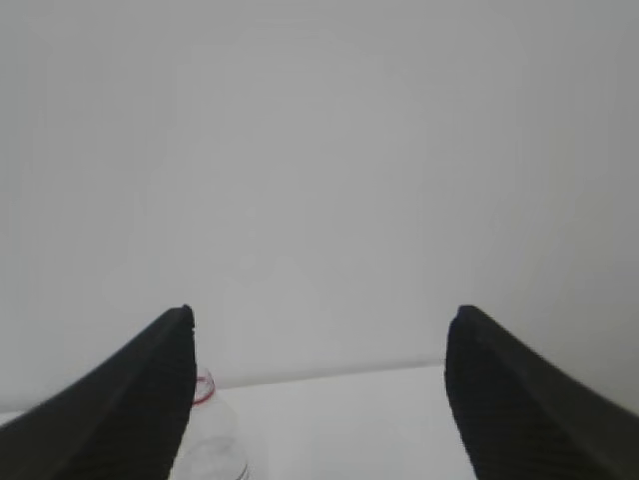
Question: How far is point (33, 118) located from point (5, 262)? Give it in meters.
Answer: roughly 0.190 m

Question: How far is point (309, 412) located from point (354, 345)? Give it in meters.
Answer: roughly 0.105 m

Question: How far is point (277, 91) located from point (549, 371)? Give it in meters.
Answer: roughly 0.471 m

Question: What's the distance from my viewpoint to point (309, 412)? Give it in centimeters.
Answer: roughly 64.3 cm

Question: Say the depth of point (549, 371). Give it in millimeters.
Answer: roughly 84 mm

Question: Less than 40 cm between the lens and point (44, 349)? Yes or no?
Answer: no

